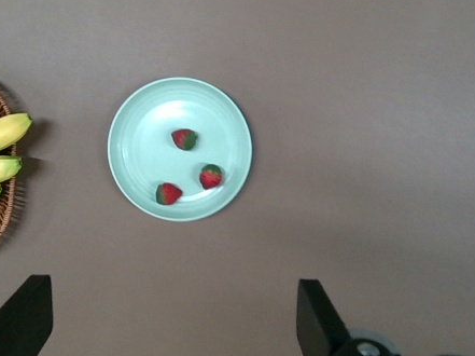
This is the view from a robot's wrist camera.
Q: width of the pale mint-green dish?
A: About 201 millimeters.
